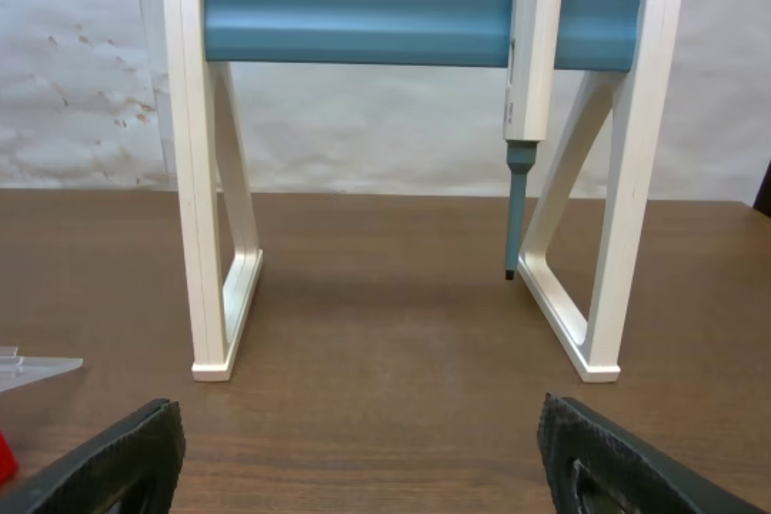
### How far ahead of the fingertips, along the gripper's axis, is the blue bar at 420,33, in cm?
23.6

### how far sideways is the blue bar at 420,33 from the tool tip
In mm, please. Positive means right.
29

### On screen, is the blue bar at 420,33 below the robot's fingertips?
no

